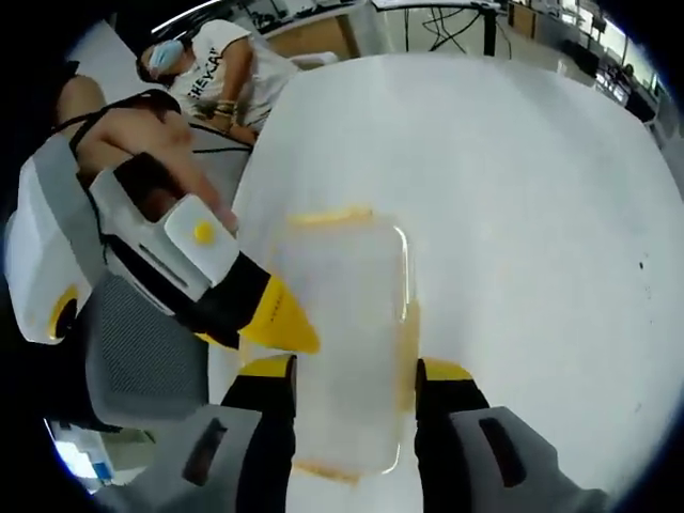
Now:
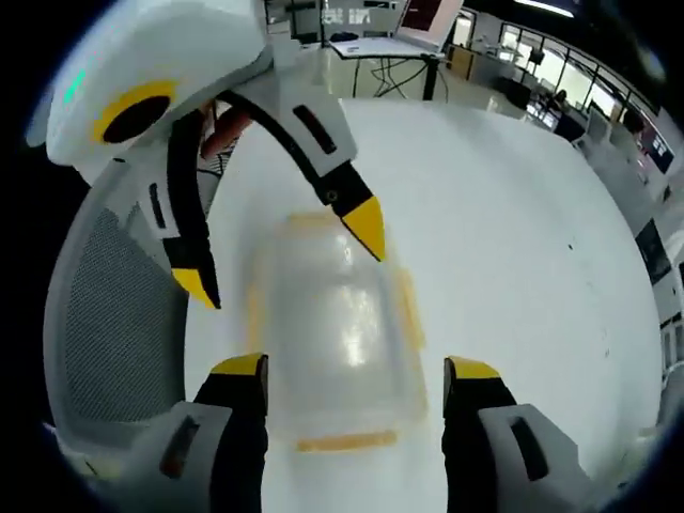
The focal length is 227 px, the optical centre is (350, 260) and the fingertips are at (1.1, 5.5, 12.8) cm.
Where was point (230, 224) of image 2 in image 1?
[257, 210]
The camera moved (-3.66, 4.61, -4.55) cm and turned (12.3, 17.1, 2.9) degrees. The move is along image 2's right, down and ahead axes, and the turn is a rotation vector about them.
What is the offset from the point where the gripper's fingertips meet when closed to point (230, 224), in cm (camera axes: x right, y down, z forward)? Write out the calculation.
Match in image 1: (257, 210)
Lens distortion: too large to triangulate
Estimated depth ≈ 27.9 cm
Right of the camera ≈ -16.5 cm
Down from the camera ≈ -4.9 cm
Offset = (right, down, depth) - fingertips = (-16.5, -4.9, 27.9) - (1.1, 5.5, 12.8) = (-17.6, -10.4, 15.1) cm
Between the fingers? no
